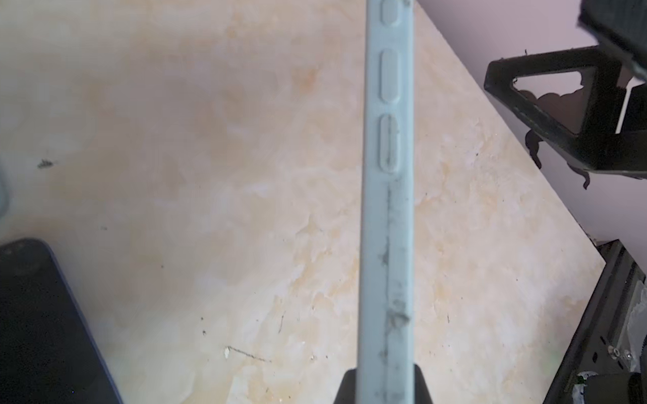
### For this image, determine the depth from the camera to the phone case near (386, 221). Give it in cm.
It's 6.3 centimeters away.

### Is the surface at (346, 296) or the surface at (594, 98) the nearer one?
That's the surface at (594, 98).

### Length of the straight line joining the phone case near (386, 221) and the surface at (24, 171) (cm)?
I'd say 29.8 centimeters.

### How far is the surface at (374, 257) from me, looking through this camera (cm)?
Around 6.3 centimeters.

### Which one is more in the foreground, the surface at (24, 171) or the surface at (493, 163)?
The surface at (24, 171) is the nearer one.

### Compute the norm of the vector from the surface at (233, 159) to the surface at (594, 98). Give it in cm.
Roughly 28.3 centimeters.

